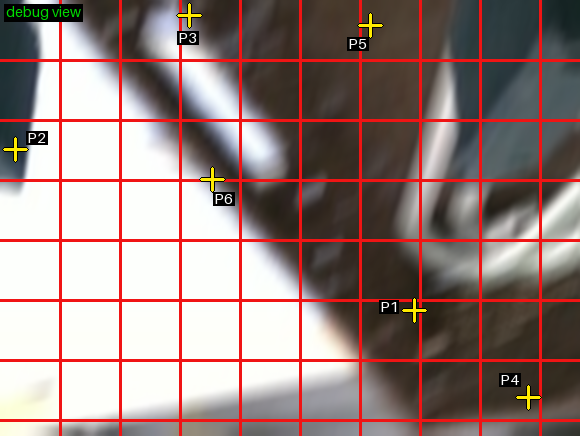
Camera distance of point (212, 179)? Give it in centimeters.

Around 22.4 cm.

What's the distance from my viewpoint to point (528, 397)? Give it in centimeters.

Around 32.4 cm.

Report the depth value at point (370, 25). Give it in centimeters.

Around 30.8 cm.

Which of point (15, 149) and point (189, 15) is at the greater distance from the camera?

Point (189, 15).

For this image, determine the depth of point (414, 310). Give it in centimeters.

Around 36.9 cm.

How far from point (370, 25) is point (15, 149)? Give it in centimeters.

Around 23.5 cm.

